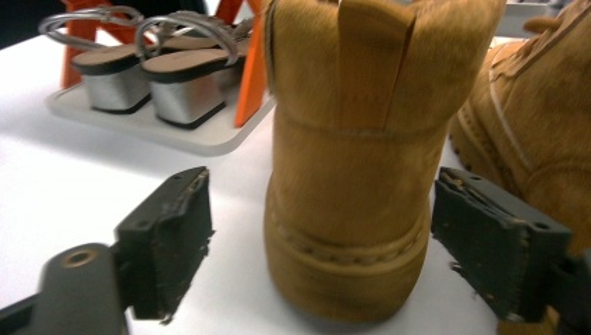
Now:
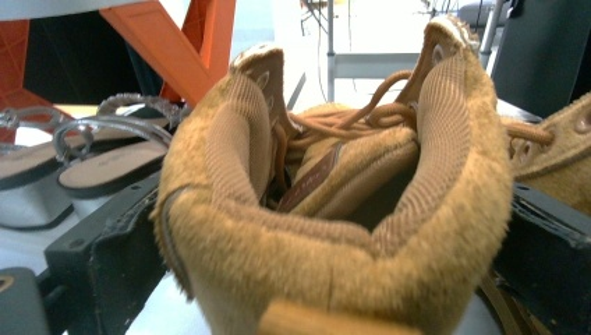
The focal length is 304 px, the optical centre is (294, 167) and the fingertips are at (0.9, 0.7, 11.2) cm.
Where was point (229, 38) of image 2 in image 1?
out of view
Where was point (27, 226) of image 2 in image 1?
[112, 110]
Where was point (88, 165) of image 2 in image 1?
[164, 58]
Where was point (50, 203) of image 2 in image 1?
[131, 92]
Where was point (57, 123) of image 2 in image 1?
[137, 22]
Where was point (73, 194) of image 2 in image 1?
[153, 78]
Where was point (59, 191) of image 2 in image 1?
[138, 82]
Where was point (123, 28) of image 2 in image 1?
out of view
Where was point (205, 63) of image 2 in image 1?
out of view
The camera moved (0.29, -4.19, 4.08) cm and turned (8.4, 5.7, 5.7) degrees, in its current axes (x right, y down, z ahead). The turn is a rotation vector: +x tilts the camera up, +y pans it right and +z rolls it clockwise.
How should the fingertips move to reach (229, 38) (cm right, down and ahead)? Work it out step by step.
Same point in image 1: out of view, so can't triangulate
Estimated depth: about 24.6 cm
Right of the camera = (x - centre x) * depth / focal length = (229 - 294) * 24.6 / 304 = -5.3 cm
Down from the camera = (y - centre y) * depth / focal length = (38 - 167) * 24.6 / 304 = -10.4 cm
Offset = (right, down, depth) - fingertips = (-5.3, -10.4, 24.6) - (0.9, 0.7, 11.2) = (-6.2, -11.1, 13.4) cm
Between the fingers? no
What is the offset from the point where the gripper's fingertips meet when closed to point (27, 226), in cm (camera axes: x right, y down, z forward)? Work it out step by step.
Same point in image 1: (112, 110)
Lens distortion: small
With the camera's turn undone = (112, 110) rotated by (-8.4, -5.7, -5.7) degrees = (68, 174)
Parallax in y = 174 - 226 = -52 px
Pixels from centre = 174 - 167 = 7 px
Depth = (focal length * move down - pixels from centre * move ahead) / parallax = (304 * (-4.19) - 7 * 4.08) / (-52) = (-1273.76 - 28.56) / (-52) = -1302.32 / (-52) = 25.0 cm
Right of the camera: about -22.3 cm
Down from the camera: about 5.0 cm
Offset = (right, down, depth) - fingertips = (-22.3, 5.0, 25.0) - (0.9, 0.7, 11.2) = (-23.2, 4.3, 13.8) cm
Between the fingers? no
